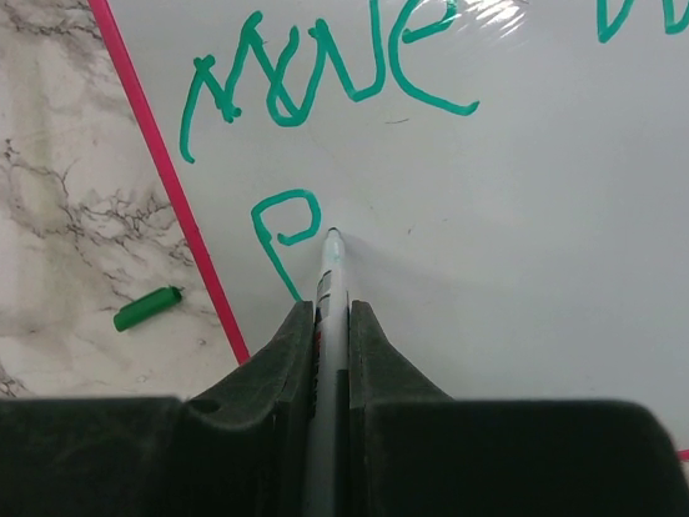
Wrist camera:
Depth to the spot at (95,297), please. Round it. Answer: 31 cm
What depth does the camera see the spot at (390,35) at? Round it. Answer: 15 cm
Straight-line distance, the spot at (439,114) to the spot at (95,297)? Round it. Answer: 25 cm
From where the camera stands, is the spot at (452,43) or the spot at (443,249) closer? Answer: the spot at (452,43)
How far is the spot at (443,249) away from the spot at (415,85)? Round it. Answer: 6 cm
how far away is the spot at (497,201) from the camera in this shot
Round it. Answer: 18 cm
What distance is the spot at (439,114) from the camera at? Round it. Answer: 16 cm
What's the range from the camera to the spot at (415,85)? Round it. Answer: 16 cm
